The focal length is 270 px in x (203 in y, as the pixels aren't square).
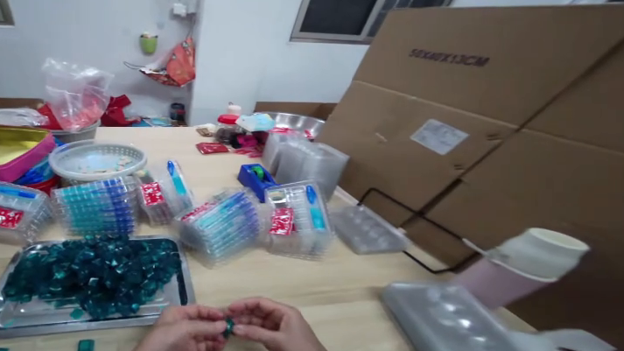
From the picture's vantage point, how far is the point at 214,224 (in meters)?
0.458

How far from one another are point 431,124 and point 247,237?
48.0 cm

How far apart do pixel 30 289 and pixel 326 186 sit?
26.58 inches

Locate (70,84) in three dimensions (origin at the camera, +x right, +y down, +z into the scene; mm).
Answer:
(-688, -377, 618)

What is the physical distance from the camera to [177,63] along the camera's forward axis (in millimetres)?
1450

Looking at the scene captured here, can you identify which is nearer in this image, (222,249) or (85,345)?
(85,345)

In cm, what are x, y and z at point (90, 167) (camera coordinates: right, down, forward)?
(-51.5, -2.3, 53.1)

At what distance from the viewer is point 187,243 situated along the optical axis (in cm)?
49.3

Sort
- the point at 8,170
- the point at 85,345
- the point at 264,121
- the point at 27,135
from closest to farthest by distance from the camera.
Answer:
the point at 85,345 < the point at 8,170 < the point at 27,135 < the point at 264,121

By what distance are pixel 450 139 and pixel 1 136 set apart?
3.500ft

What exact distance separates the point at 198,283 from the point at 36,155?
52.9cm

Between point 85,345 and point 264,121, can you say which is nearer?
point 85,345

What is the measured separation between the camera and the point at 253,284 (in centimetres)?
48.8

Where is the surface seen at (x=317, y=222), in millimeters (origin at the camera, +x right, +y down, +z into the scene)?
(5, 110, 539)

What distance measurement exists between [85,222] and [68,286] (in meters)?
0.157

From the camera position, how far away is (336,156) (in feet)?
2.450

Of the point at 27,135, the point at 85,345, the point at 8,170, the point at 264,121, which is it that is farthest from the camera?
the point at 264,121

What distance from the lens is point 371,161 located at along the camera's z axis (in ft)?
2.718

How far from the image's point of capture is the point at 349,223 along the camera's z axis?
0.745 meters

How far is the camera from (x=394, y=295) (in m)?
0.566

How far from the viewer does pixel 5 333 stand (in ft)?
0.790

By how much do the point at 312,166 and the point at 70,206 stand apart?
1.823ft
